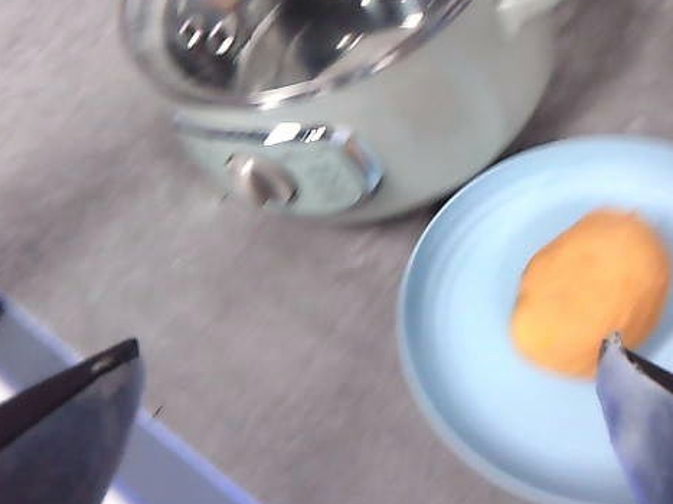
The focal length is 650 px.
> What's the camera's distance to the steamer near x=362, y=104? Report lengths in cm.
31 cm.
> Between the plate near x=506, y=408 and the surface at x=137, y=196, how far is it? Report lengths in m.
0.33 m.
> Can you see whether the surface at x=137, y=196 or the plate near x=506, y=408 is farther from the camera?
The surface at x=137, y=196.
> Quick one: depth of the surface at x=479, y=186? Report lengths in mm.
376 mm.
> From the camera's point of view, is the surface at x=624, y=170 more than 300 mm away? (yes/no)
Yes.
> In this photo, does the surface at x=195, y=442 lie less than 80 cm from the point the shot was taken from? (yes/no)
Yes.
